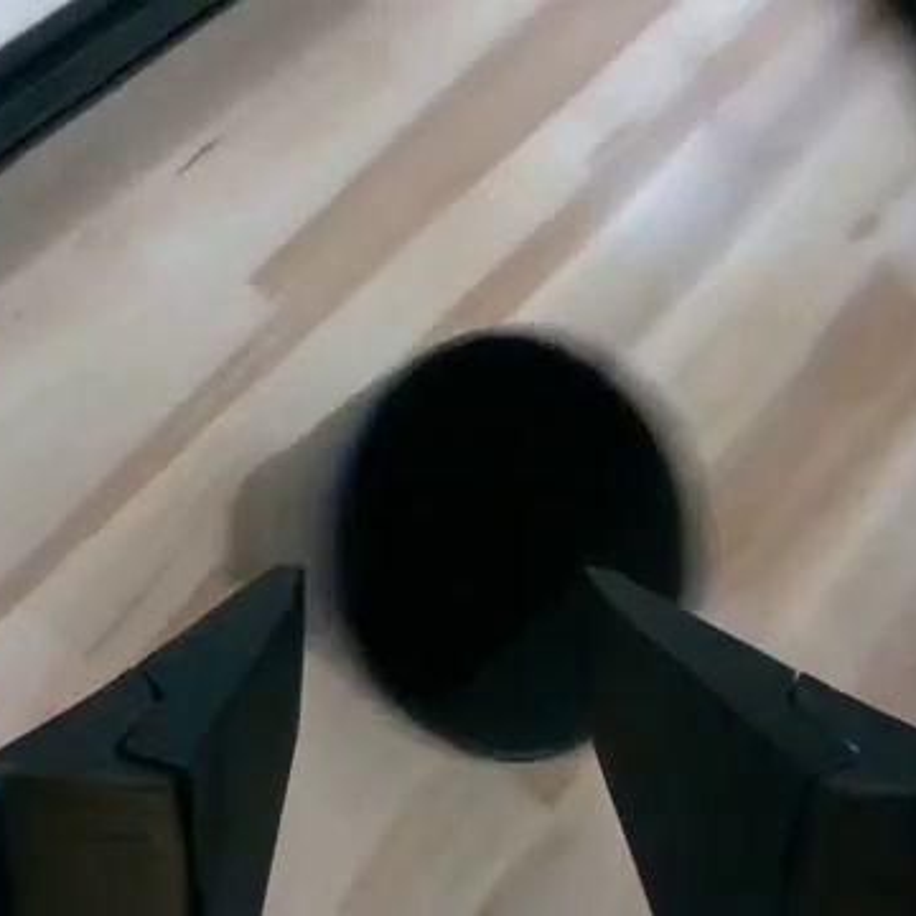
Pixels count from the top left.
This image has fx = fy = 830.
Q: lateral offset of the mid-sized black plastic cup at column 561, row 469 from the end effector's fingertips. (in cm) right by 3.0 cm
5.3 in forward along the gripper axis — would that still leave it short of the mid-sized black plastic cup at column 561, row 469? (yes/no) no
